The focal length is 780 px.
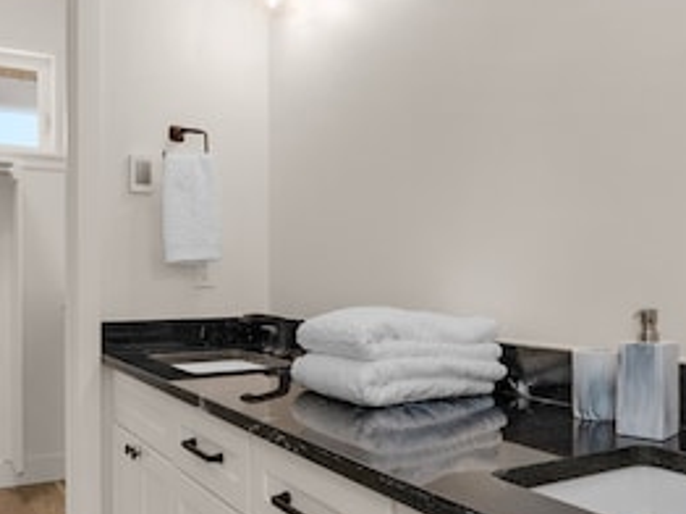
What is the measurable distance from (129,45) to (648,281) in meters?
1.65

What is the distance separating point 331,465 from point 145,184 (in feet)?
4.87

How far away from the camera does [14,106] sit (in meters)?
3.98

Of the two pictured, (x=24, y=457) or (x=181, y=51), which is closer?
(x=181, y=51)

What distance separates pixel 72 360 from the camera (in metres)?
2.23

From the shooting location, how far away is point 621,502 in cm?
107

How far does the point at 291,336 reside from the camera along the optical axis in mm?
2321

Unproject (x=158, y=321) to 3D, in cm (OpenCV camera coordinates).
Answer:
(-55, 19, 233)

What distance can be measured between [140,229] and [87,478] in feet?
2.39

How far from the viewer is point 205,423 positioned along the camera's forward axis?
4.89 feet

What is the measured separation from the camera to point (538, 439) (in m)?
1.15

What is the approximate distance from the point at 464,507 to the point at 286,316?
64.6 inches

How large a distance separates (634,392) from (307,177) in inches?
52.7

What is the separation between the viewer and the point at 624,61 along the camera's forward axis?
1342 millimetres

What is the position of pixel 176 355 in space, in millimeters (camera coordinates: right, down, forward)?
(-467, 276, 2188)

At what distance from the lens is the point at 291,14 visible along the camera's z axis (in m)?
2.39

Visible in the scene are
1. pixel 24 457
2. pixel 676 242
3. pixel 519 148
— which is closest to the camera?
pixel 676 242

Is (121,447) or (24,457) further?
(24,457)

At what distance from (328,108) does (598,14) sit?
0.96m

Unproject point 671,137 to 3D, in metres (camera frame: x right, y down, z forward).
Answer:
(0.53, -0.19, 1.26)

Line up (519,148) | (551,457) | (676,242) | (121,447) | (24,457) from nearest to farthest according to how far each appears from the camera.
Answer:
(551,457)
(676,242)
(519,148)
(121,447)
(24,457)

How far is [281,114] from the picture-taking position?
96.8 inches

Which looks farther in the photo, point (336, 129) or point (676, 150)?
point (336, 129)
